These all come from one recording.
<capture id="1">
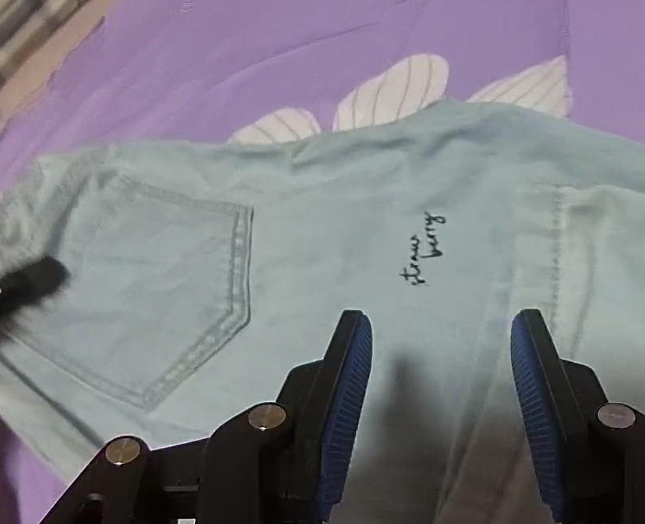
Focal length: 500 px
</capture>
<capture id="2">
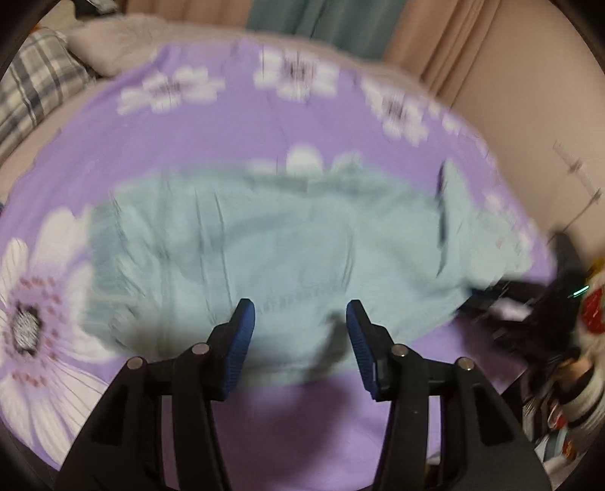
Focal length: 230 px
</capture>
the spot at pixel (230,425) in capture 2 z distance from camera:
100 millimetres
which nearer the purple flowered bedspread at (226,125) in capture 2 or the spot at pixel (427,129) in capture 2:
the purple flowered bedspread at (226,125) in capture 2
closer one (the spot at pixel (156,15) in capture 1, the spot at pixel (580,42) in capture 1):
the spot at pixel (580,42) in capture 1
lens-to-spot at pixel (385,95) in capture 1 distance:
250 millimetres
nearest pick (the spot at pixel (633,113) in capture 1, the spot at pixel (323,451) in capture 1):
the spot at pixel (323,451) in capture 1
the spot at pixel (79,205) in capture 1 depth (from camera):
250 millimetres
